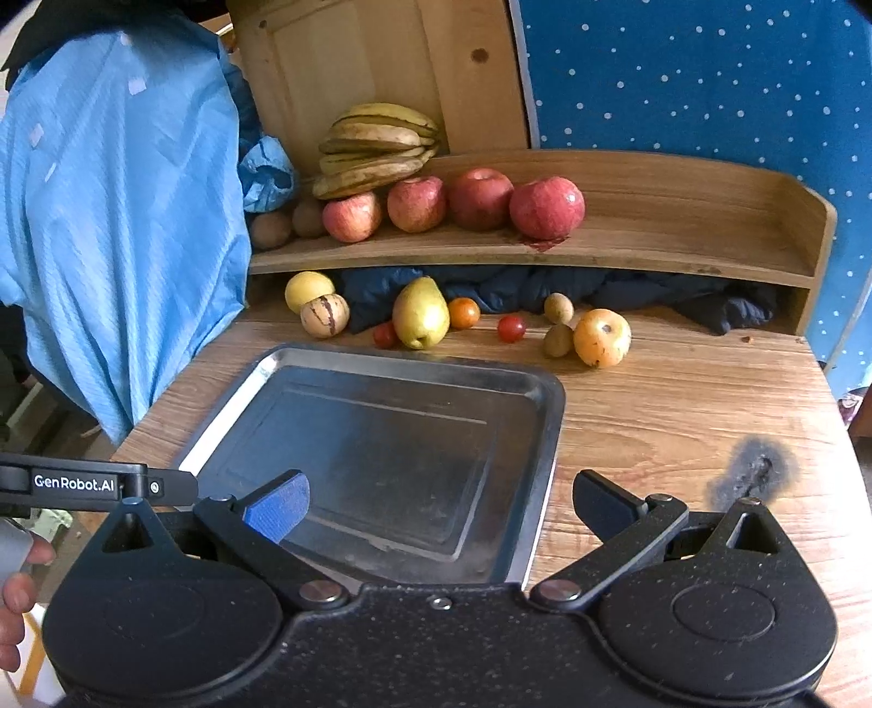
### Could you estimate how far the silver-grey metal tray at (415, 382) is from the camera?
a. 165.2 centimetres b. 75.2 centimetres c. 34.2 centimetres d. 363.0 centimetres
c

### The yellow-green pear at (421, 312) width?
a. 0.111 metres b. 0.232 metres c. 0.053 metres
c

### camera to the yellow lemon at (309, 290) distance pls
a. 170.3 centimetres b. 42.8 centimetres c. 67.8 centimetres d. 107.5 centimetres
b

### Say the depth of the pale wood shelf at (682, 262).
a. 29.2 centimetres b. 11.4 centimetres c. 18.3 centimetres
a

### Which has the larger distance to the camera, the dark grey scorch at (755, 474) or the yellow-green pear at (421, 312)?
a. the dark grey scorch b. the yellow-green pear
b

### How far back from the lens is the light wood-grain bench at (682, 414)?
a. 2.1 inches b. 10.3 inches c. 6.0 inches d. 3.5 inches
b

